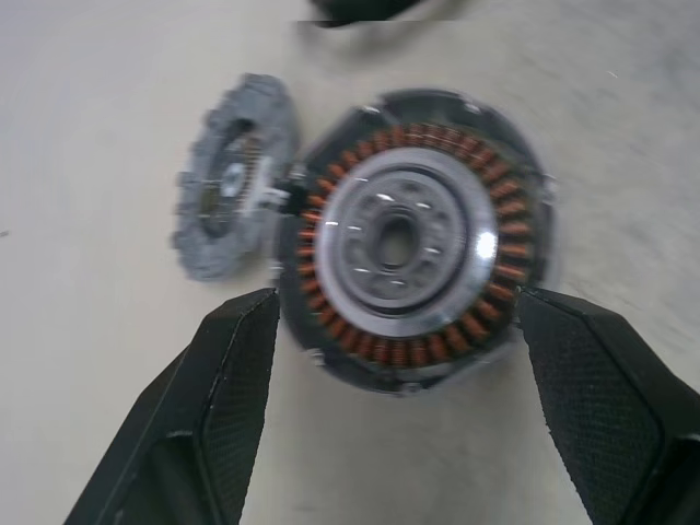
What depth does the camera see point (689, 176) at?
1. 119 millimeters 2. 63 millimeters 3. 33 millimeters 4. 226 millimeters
1.
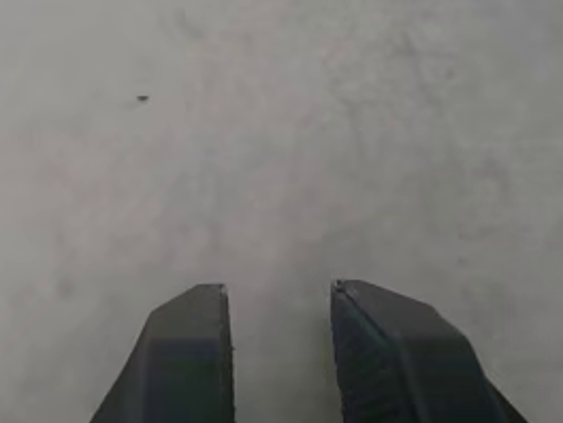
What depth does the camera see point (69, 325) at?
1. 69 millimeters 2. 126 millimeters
2.
